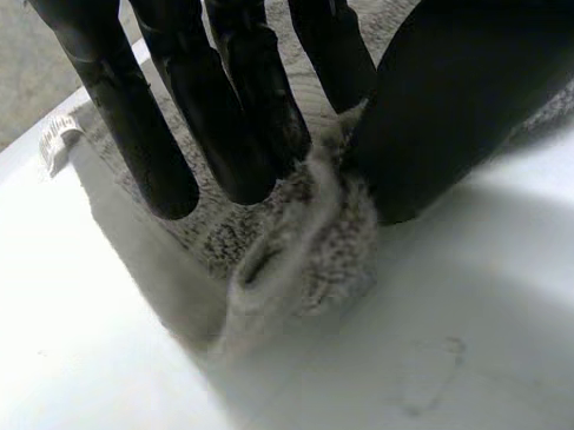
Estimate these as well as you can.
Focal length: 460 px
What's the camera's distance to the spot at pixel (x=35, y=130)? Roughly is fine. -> Its depth is about 21 in.
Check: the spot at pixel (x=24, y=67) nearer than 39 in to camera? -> yes
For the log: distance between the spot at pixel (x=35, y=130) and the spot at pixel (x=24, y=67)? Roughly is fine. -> Best guess: 3 in.
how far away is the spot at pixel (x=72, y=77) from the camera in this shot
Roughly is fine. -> I'd say 22 in.
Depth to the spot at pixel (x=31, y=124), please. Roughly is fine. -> About 21 in.
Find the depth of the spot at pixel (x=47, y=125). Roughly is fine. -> That's 20 in.
